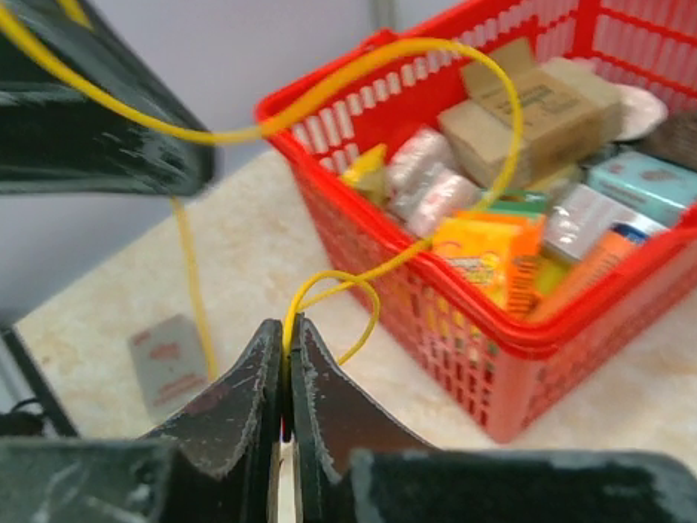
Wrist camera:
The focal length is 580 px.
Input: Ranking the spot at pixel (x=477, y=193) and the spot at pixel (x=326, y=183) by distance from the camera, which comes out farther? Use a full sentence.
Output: Looking at the spot at pixel (x=477, y=193) and the spot at pixel (x=326, y=183), the one further back is the spot at pixel (x=477, y=193).
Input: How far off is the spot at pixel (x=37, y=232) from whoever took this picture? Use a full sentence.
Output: The camera is separated from the spot at pixel (x=37, y=232) by 70.8 cm.
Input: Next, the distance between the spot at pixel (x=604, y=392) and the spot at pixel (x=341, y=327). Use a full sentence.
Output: Going straight from the spot at pixel (x=604, y=392) to the spot at pixel (x=341, y=327) covers 25.8 cm.
